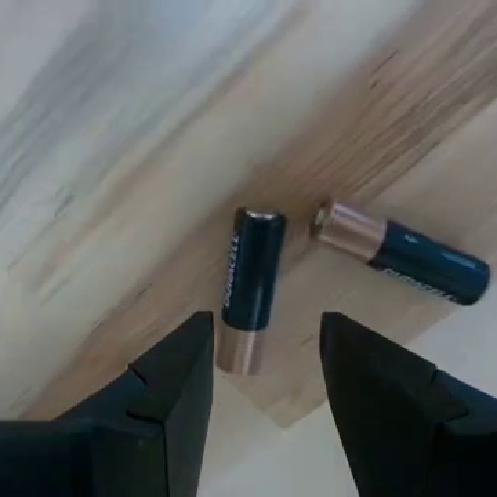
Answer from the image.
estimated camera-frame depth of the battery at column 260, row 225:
4.7 inches
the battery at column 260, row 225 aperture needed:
0.5 inches
